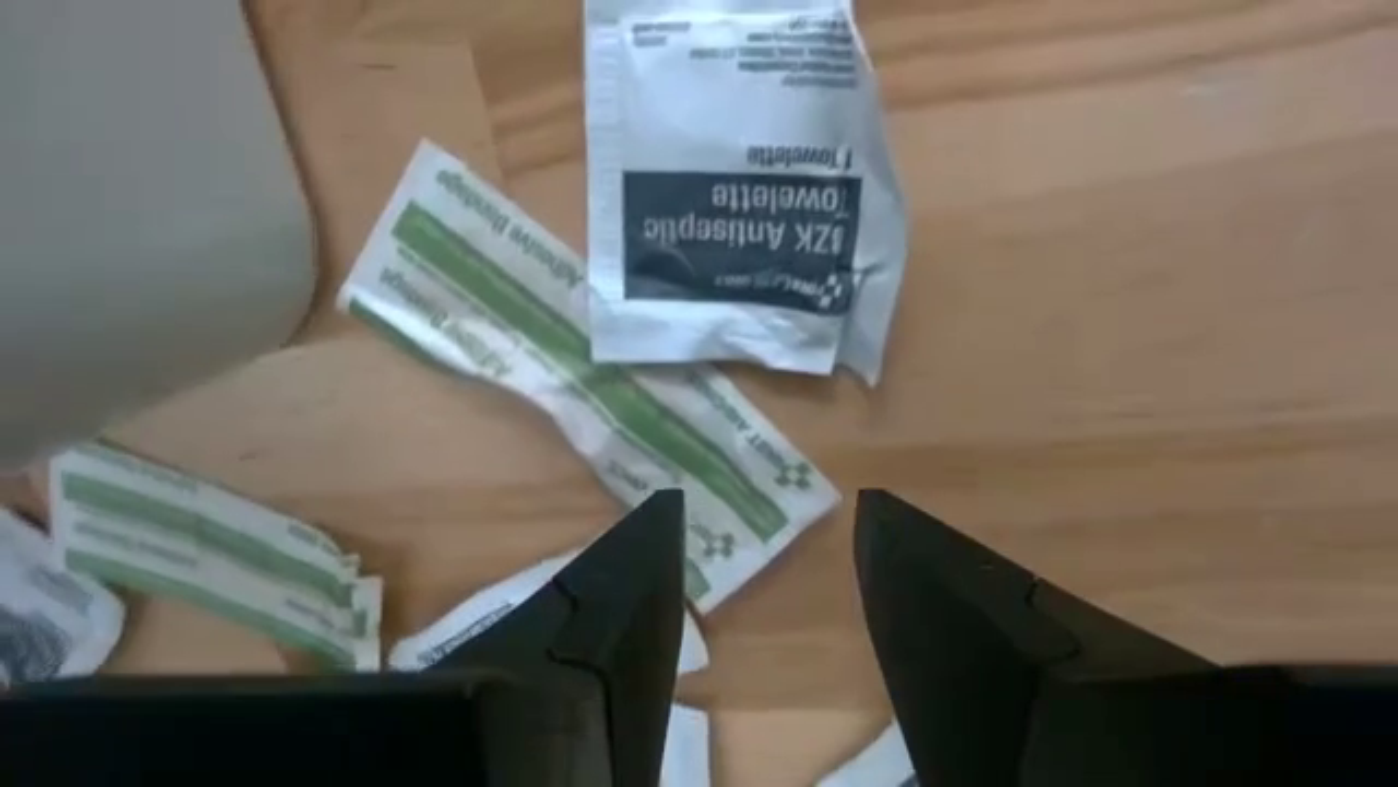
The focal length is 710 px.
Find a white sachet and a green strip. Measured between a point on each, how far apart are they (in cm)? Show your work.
White sachet: pixel (745, 197), depth ≈ 10.6 cm
Green strip: pixel (628, 403), depth ≈ 12.2 cm
Difference across the image ≈ 3.7 cm
Depth difference = 12.2 − 10.6 = 1.6 cm
Distance = √(difference across the image² + depth difference²) = √(3.7² + 1.6²) = 4.0 cm
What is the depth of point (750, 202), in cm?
10.6
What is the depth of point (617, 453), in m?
0.126
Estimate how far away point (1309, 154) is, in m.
0.089
